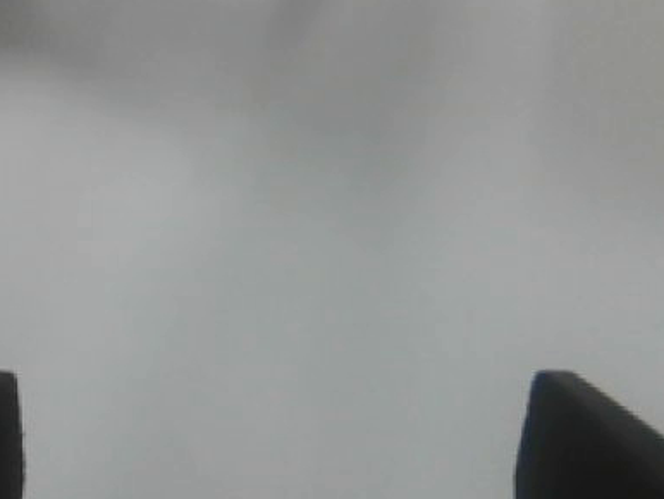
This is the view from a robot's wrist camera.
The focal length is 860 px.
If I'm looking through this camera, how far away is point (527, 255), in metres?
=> 0.399 metres
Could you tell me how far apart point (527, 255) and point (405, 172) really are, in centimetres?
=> 7.2 centimetres
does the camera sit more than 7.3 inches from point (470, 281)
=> Yes
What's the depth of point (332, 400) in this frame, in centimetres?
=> 37.5 centimetres
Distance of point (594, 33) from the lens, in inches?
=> 18.0 inches
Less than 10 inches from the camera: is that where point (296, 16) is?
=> No
